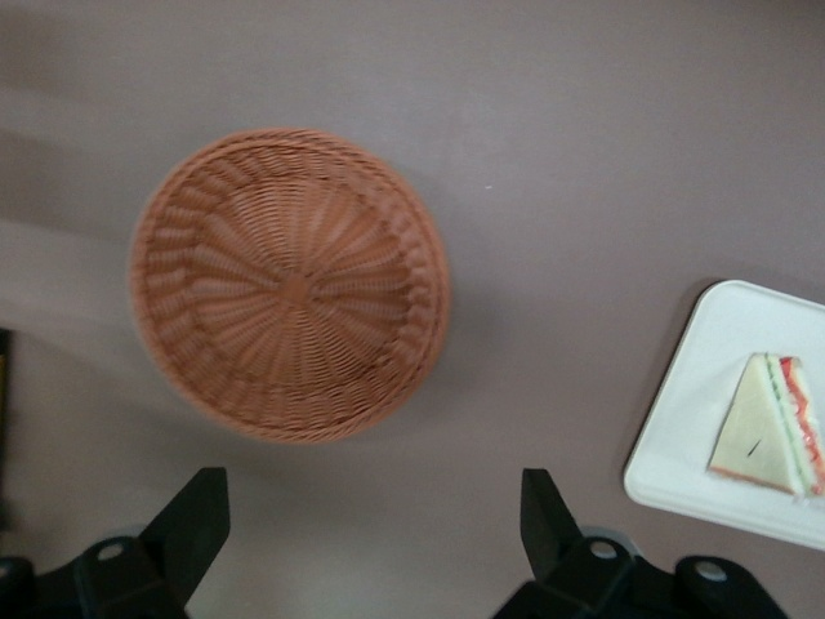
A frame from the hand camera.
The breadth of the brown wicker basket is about 29 cm.
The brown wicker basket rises 6 cm from the table.
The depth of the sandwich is 48 cm.
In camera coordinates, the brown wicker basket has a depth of 50 cm.
